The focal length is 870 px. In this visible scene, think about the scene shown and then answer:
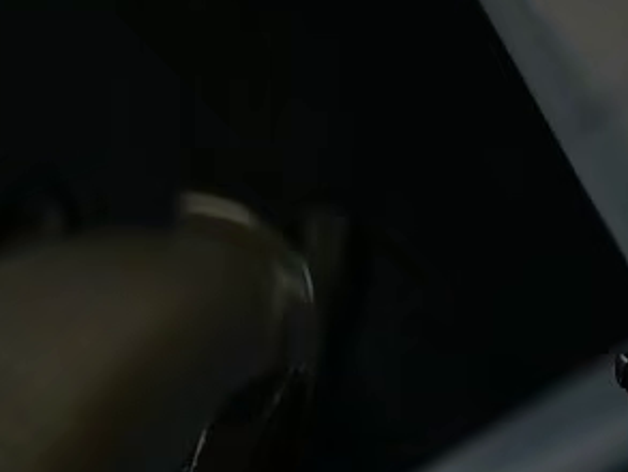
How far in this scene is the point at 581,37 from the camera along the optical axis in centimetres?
54.1

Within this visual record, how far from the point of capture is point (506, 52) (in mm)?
543

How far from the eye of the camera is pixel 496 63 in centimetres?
54.4

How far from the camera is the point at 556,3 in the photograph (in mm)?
540
